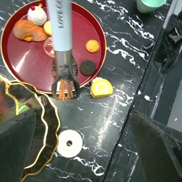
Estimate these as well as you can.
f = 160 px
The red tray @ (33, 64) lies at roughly 0.476 m from the camera.
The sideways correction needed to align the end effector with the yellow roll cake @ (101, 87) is 0.048 m to the right.
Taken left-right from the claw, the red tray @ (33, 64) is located 0.147 m to the left.
